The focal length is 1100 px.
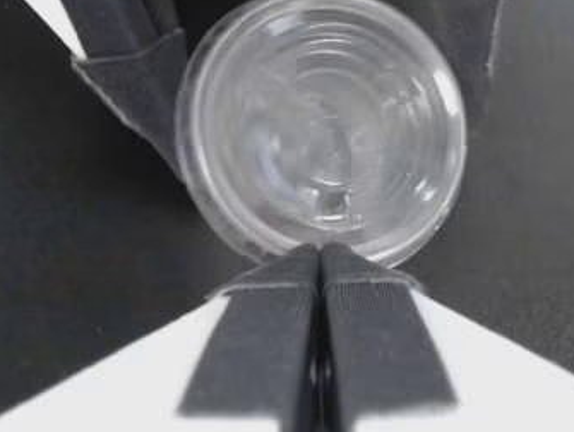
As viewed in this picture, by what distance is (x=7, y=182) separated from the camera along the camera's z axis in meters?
0.188

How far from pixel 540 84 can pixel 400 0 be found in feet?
0.101

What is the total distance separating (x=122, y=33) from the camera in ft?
0.479

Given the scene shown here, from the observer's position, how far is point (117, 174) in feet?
0.623

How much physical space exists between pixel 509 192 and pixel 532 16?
3.7 cm

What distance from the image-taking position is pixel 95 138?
0.629ft

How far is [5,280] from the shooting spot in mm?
182

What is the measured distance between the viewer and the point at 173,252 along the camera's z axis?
0.186 metres

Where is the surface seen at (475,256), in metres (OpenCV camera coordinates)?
(0.033, 0.007, 0.190)

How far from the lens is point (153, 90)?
0.497 feet

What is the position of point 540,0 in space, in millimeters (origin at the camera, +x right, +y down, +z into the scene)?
(49, -41, 209)

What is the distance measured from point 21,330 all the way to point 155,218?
0.094ft

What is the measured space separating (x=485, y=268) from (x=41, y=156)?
0.079m

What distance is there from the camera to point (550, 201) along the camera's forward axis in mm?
195

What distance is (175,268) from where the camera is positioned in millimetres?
185

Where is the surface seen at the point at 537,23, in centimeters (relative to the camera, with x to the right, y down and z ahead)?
(4.8, -3.7, 20.7)
